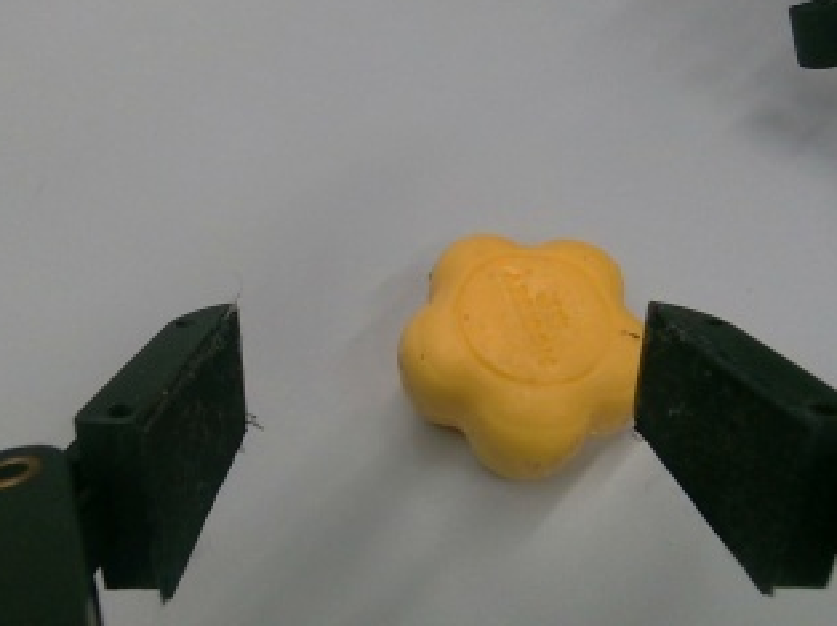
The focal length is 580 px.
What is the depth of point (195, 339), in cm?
8.6
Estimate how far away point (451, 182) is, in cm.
21.5
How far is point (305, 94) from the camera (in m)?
0.242
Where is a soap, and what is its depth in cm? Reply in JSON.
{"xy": [515, 350], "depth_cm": 13.7}
